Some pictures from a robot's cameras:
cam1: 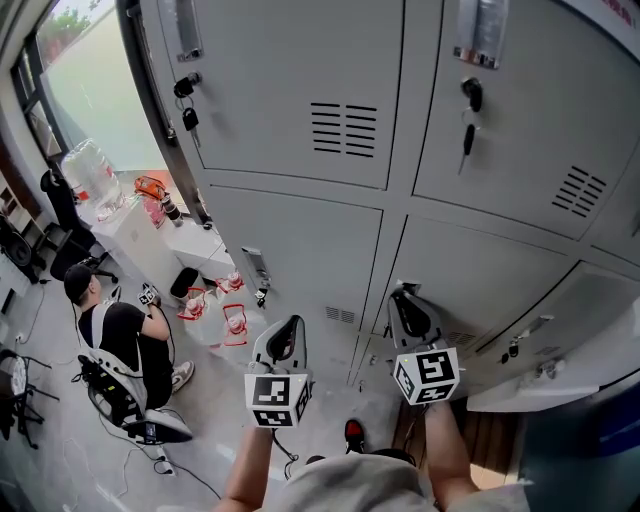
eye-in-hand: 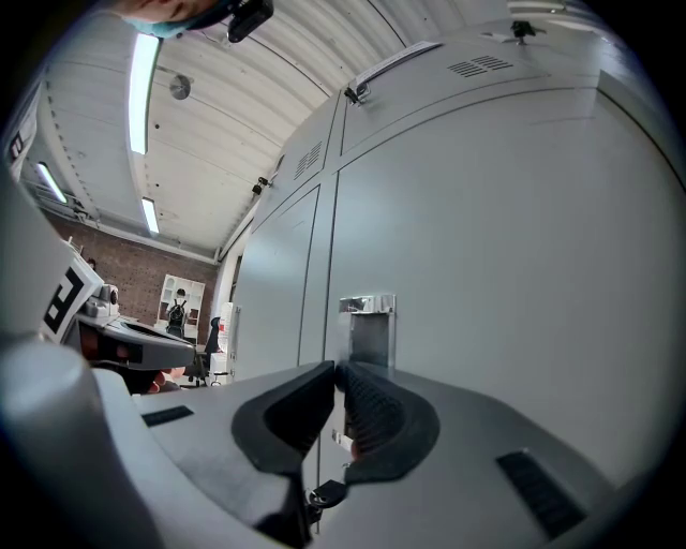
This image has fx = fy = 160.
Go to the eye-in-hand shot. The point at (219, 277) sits 3146 mm from the camera.
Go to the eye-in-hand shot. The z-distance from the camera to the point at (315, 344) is 119 mm.
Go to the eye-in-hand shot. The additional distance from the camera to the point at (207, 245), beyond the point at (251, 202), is 1035 mm.
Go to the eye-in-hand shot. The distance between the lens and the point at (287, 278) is 172 mm.
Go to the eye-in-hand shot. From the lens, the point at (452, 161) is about 78 mm away.
